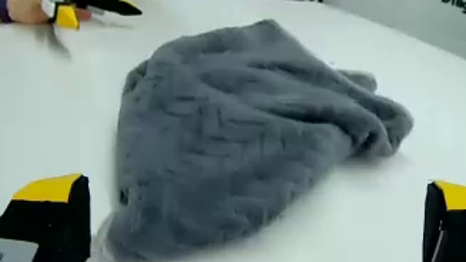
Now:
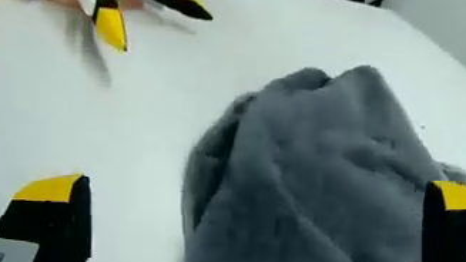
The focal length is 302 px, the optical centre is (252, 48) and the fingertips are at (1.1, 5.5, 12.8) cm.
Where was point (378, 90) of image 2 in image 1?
[274, 30]
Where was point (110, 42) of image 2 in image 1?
[68, 26]
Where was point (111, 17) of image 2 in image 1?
[67, 12]
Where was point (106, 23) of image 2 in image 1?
[64, 16]
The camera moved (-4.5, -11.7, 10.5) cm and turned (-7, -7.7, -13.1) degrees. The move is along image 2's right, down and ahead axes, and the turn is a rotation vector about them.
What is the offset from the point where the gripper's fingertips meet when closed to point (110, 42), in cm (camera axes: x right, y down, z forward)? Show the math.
Same point in image 1: (68, 26)
Lens distortion: too large to triangulate
Depth ≈ 26.3 cm
Right of the camera ≈ -13.4 cm
Down from the camera ≈ -0.6 cm
Offset = (right, down, depth) - fingertips = (-13.4, -0.6, 26.3) - (1.1, 5.5, 12.8) = (-14.5, -6.1, 13.5) cm
Would closing now pinch that exact spot? no
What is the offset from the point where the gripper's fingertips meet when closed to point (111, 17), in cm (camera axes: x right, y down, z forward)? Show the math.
Same point in image 1: (67, 12)
Lens distortion: too large to triangulate
Depth ≈ 26.8 cm
Right of the camera ≈ -13.6 cm
Down from the camera ≈ -3.0 cm
Offset = (right, down, depth) - fingertips = (-13.6, -3.0, 26.8) - (1.1, 5.5, 12.8) = (-14.7, -8.5, 14.0) cm
Would closing now pinch that exact spot? no
